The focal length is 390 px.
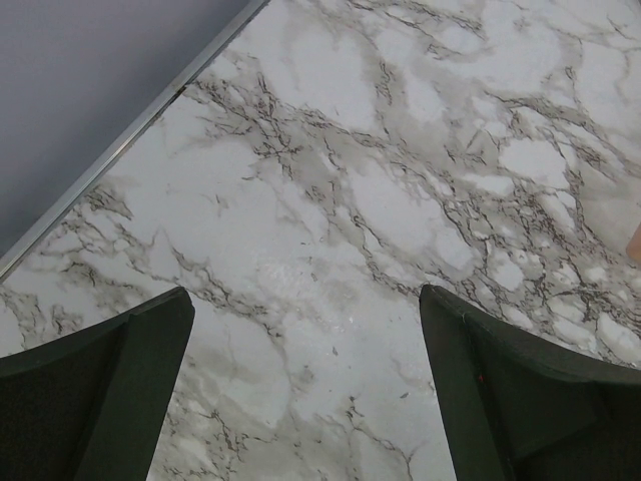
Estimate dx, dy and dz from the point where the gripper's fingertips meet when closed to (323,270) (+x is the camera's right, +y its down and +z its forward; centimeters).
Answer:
(0.6, -0.1, 13.6)

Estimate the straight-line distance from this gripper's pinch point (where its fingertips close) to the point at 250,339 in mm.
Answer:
138

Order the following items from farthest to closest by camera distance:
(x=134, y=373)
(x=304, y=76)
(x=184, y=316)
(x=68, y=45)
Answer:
(x=304, y=76), (x=68, y=45), (x=184, y=316), (x=134, y=373)

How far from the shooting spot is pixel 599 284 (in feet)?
0.953

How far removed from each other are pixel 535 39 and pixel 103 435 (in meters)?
0.414

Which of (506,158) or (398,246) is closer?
(398,246)

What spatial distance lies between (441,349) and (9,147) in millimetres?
300

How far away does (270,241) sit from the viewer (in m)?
0.289

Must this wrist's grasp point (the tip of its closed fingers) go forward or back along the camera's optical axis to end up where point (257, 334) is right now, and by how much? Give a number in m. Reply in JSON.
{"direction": "forward", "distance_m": 0.123}

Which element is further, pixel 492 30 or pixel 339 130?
pixel 492 30

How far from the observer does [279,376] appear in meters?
0.266

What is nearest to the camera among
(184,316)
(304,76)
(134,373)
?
(134,373)

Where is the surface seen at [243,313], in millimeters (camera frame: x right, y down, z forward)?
(-56, 47, 276)

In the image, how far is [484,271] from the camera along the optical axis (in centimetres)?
29.0

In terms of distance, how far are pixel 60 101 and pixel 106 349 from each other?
0.257 metres

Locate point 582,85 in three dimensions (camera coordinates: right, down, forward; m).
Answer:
(0.222, -0.137, 0.333)

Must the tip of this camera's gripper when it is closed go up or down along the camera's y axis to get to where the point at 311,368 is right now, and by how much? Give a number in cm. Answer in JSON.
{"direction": "down", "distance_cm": 6.5}

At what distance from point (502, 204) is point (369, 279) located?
0.121m

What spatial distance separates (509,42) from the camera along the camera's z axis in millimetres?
342

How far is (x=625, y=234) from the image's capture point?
0.301 meters

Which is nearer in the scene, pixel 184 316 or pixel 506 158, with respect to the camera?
pixel 184 316

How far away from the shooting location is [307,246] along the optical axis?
28.9 cm

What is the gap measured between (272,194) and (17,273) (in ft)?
0.622

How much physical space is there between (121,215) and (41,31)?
0.400 feet

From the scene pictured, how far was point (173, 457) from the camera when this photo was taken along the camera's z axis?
251 millimetres

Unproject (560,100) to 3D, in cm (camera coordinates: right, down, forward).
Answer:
(20.0, -12.3, 32.9)

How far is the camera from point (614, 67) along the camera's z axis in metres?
0.339
